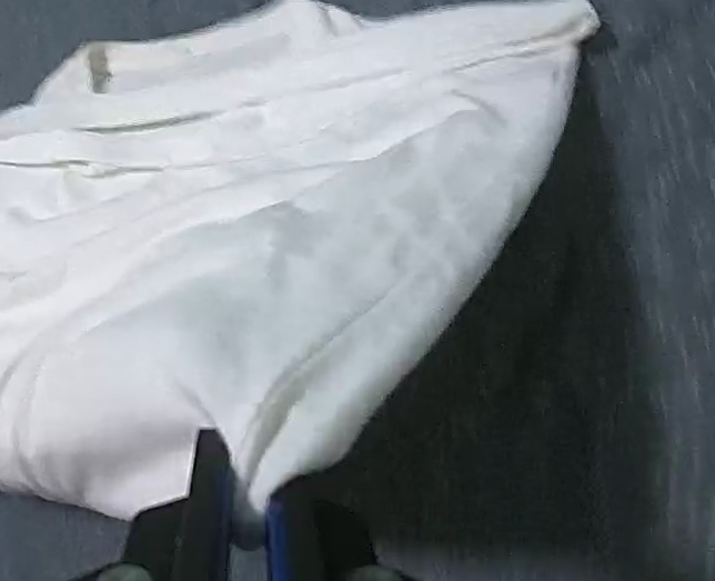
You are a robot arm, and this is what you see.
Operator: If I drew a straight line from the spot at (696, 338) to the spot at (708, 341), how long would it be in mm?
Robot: About 6 mm
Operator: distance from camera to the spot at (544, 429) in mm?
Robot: About 264 mm
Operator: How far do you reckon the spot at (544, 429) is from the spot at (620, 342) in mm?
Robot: About 46 mm
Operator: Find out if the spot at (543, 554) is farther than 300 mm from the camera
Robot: No
